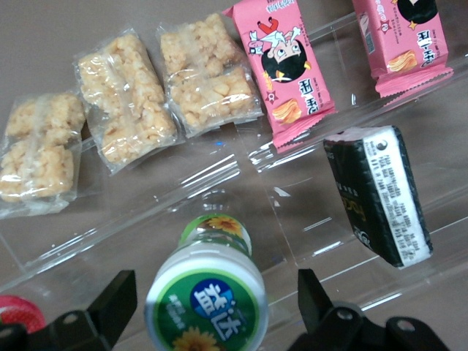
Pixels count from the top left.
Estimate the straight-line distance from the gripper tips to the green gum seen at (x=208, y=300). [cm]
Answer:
Approximately 3.5 centimetres.
